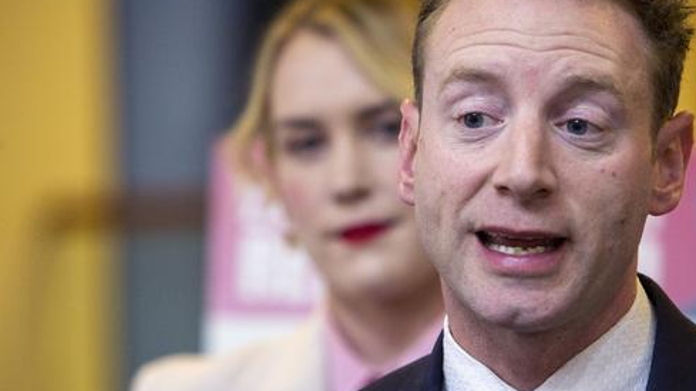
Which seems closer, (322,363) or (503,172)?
(503,172)

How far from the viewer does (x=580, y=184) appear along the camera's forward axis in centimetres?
294

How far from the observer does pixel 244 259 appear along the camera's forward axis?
6.00 metres

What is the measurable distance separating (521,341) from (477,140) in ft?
0.66

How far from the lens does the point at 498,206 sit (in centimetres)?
293

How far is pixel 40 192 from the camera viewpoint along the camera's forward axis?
831cm

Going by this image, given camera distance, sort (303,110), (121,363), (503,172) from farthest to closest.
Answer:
(121,363) → (303,110) → (503,172)

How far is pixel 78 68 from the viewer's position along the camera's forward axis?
27.4 ft

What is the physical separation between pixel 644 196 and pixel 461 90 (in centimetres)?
20

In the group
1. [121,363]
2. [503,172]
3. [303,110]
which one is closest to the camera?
[503,172]

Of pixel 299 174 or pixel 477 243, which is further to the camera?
pixel 299 174

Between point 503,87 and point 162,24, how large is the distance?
4980mm

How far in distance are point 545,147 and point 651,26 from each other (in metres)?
0.19

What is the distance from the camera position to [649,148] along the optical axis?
9.96 ft

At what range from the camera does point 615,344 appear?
3.07 metres

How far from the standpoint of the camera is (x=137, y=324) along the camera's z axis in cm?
759

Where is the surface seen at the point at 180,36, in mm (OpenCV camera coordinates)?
(-417, -396, 7848)

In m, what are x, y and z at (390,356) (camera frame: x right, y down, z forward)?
(0.06, 0.24, 4.77)

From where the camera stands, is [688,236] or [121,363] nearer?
[688,236]

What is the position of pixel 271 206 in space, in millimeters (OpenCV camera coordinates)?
(-134, 20, 5497)

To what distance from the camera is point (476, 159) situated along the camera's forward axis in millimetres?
2974

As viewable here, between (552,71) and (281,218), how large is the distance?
279 cm

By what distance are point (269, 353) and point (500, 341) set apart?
2215mm
